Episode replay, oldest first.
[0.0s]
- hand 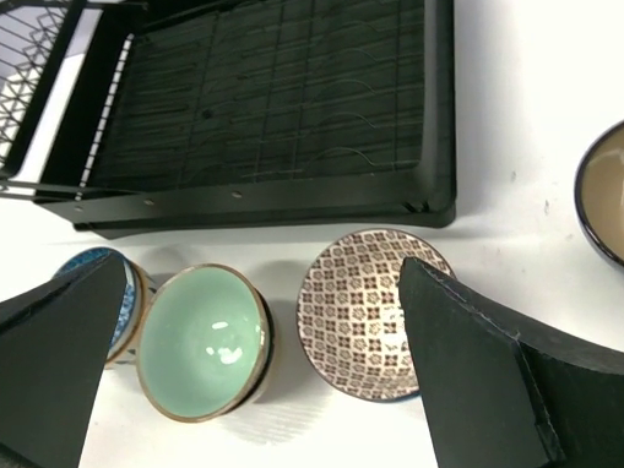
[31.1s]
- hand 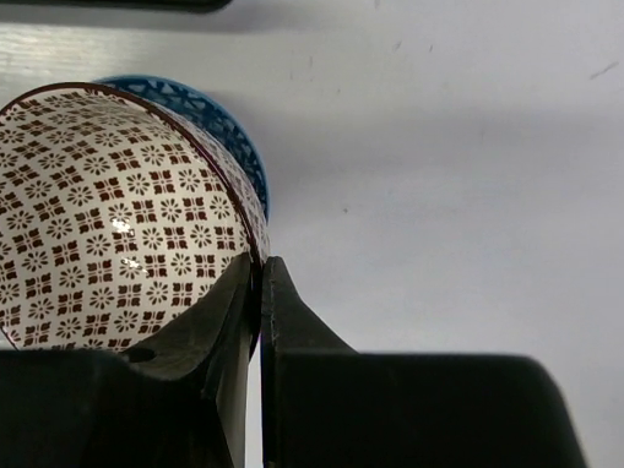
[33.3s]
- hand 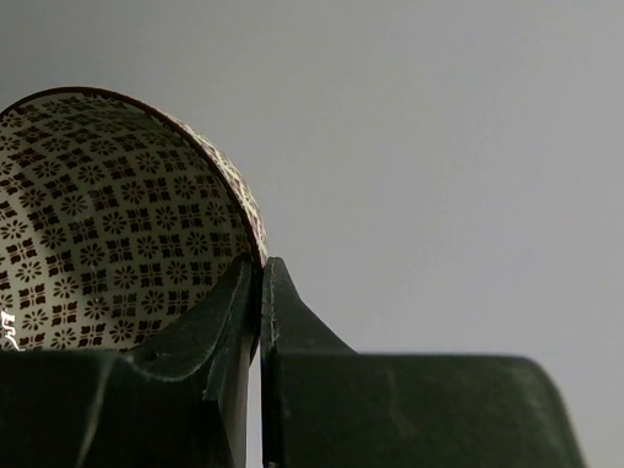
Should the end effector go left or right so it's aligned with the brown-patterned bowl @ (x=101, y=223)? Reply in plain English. Relative to my fingers, the brown-patterned bowl @ (x=101, y=223) is on my left.
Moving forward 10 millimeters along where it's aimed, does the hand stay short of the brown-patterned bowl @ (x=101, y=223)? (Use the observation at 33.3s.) Yes
